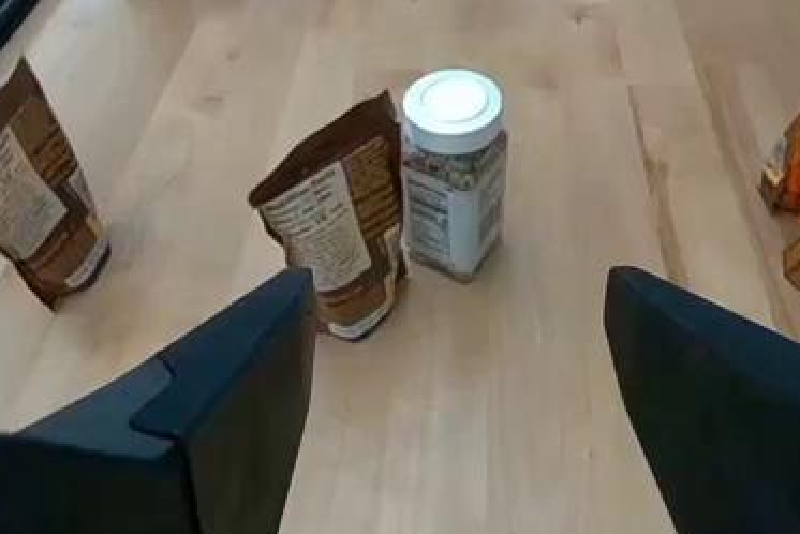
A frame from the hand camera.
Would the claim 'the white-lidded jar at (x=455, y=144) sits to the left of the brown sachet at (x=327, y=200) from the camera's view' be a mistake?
Yes

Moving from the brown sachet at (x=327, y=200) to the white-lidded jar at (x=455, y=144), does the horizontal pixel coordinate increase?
Yes

